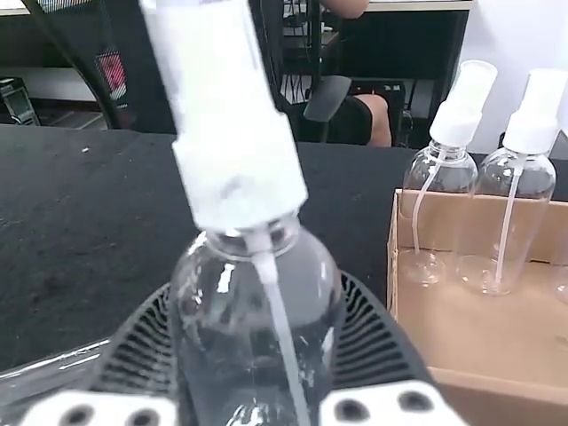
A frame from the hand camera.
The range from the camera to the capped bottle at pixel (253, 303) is 9 centimetres.
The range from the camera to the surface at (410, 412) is 8 centimetres.
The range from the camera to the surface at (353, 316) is 10 centimetres.
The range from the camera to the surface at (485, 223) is 30 centimetres.
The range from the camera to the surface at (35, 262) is 37 centimetres.
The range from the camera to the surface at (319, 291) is 10 centimetres.
